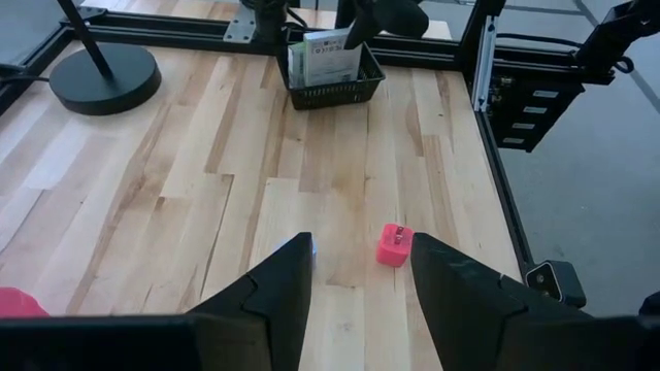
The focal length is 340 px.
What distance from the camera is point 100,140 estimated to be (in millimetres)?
457

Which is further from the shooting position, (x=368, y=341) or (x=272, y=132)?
(x=272, y=132)

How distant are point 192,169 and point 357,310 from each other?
0.276 meters

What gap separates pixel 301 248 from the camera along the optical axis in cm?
9.1

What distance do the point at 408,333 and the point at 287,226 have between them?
18.0cm

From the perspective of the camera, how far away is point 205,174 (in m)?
0.437

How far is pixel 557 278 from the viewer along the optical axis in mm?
368

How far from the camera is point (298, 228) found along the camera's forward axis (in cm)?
40.3

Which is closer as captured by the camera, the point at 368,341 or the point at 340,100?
the point at 368,341

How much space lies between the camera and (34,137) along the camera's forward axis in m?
0.453

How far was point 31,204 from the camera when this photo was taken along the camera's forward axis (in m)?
0.394

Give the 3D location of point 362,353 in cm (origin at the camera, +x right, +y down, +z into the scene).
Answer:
(2.9, 16.5, 33.1)

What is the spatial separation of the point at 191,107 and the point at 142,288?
0.275m

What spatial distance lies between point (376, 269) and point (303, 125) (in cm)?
24.1

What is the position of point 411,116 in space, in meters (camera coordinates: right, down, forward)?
(0.125, -0.114, 0.530)

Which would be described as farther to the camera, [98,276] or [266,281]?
[98,276]

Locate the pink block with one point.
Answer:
[394, 245]

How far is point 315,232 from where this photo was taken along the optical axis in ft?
1.319
